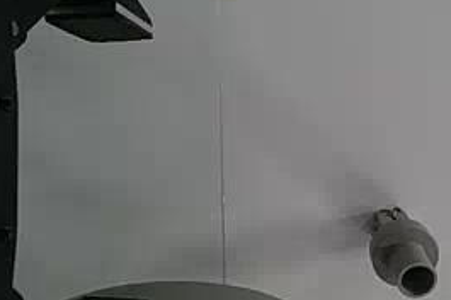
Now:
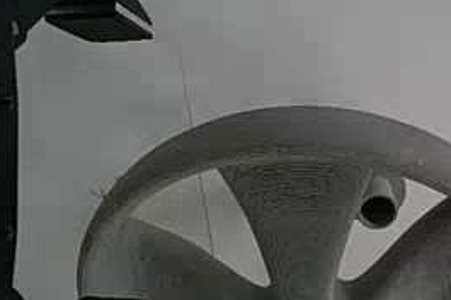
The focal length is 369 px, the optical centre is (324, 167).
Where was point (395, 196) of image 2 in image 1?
[433, 265]
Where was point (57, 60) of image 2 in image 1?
[91, 100]
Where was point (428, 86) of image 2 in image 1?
out of view
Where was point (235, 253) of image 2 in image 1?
hidden
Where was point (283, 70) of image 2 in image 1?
[322, 130]
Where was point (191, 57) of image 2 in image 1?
[232, 109]
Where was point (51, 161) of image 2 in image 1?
[65, 200]
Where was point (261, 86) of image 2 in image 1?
[298, 143]
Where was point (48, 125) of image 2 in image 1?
[69, 164]
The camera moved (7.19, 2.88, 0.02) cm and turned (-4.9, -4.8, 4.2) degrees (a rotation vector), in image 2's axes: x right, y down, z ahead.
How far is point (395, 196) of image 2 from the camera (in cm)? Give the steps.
In image 1: (433, 265)
Lens distortion: small
Corrected for the turn = (433, 265) rotated by (4.9, 4.8, -4.2) degrees = (471, 225)
Shift in x = 471 - 395 = 76 px
Pixels from centre = 471 - 324 = 147 px
Depth = (focal length * move right - pixels from centre * move ahead) / shift = (369 * 7.19 - 147 * 0.02) / 76 = (2653.11 - 2.94) / 76 = 2650.17 / 76 = 34.9 cm
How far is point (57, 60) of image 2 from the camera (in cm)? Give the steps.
In image 1: (91, 100)
Lens distortion: small
Corrected for the turn = (91, 100) rotated by (4.9, 4.8, -4.2) degrees = (124, 87)
Shift in x = 124 - 57 = 67 px
Pixels from centre = 124 - 324 = -200 px
Depth = (focal length * move right - pixels from centre * move ahead) / shift = (369 * 7.19 - (-200) * 0.02) / 67 = (2653.11 - (-4)) / 67 = 2657.11 / 67 = 39.7 cm
